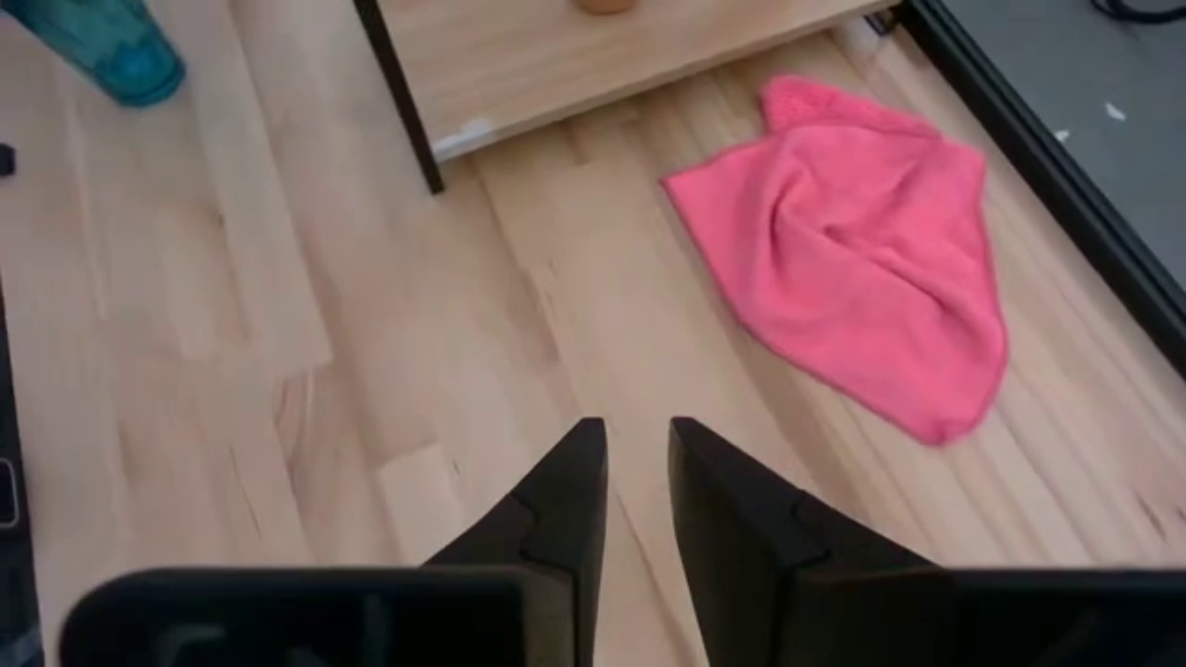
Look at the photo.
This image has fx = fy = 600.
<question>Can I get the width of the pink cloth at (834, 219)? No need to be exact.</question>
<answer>Best guess: 23 cm.</answer>
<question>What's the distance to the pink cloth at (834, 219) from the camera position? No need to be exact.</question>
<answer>About 42 cm from the camera.</answer>
